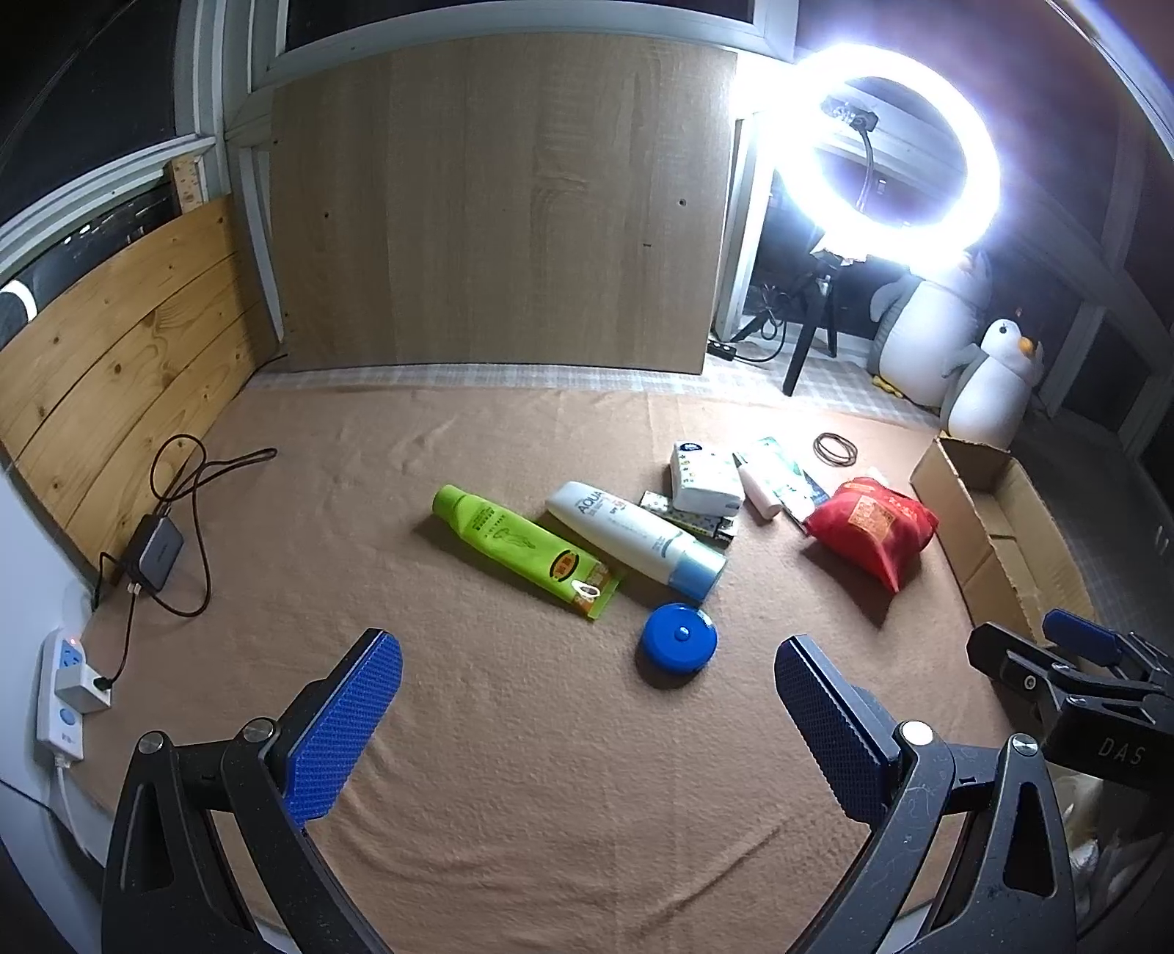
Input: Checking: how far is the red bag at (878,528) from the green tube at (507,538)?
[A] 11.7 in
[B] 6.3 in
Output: [A] 11.7 in
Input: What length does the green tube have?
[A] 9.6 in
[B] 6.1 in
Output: [B] 6.1 in
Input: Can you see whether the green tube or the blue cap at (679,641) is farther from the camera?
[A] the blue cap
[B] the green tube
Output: [B] the green tube
